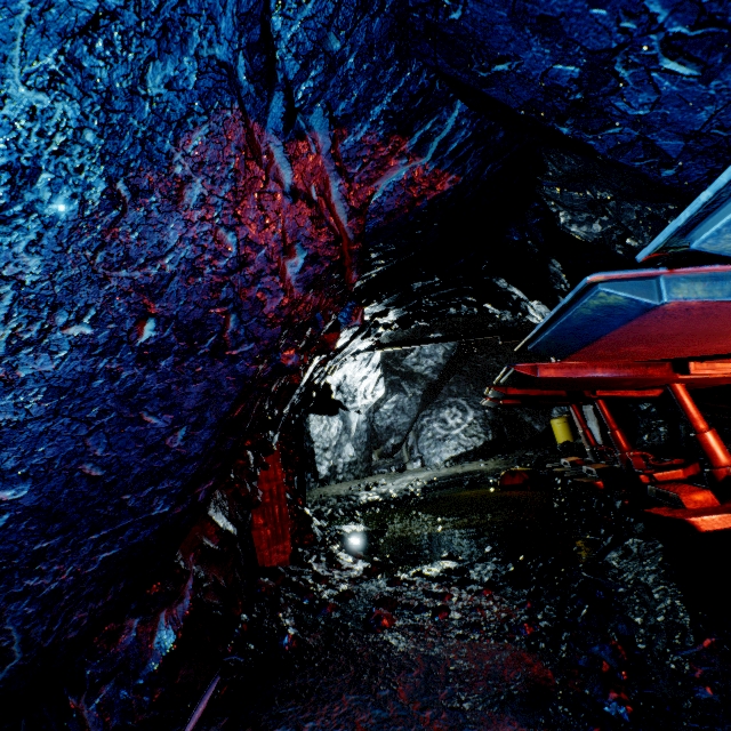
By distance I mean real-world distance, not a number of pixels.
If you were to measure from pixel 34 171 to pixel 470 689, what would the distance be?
349 centimetres

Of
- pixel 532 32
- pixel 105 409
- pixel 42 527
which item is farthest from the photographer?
pixel 42 527

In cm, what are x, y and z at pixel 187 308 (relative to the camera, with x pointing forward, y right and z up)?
(168, -82, 26)

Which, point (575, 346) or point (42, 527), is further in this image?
point (575, 346)

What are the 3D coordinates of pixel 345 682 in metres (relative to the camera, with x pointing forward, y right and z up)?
(2.75, -0.15, -2.38)

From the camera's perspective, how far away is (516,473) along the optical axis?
9430 mm

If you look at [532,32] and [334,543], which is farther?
[334,543]

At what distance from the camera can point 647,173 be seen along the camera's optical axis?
3.81ft

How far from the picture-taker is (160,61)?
118 centimetres

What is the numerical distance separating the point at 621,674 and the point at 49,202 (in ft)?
12.4

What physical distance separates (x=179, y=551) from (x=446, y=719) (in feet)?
7.46

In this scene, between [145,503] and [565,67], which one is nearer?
[565,67]

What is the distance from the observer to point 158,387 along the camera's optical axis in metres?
1.81

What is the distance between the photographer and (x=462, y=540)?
602cm

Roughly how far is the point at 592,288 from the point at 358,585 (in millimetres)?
4480

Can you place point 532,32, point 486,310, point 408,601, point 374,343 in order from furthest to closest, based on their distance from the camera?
point 374,343
point 486,310
point 408,601
point 532,32

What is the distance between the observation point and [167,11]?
1.14 metres

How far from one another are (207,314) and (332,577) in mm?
4458

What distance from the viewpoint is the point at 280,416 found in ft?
14.4

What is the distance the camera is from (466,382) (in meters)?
17.1

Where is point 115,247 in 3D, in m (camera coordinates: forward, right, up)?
(1.37, -0.93, 0.44)

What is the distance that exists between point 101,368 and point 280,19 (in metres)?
1.56

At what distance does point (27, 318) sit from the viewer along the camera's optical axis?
4.31 ft
